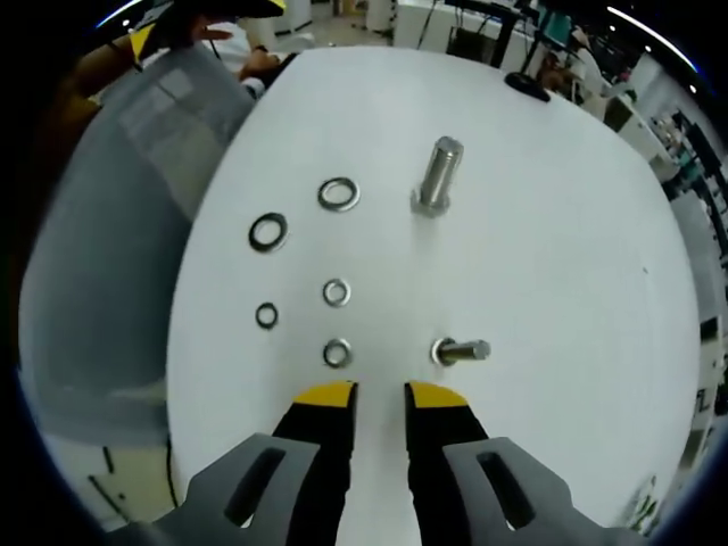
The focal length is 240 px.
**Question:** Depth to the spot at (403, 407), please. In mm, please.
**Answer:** 140 millimeters from the camera.

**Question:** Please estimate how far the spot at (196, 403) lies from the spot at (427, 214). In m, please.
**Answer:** 0.243 meters

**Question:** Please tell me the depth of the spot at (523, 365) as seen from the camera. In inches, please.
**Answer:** Close to 5.8 inches.

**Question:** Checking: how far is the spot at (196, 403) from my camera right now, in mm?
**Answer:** About 132 millimeters from the camera.

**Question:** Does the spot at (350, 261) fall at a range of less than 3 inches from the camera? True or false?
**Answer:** false

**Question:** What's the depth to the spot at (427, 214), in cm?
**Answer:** 18.7 centimeters, roughly.

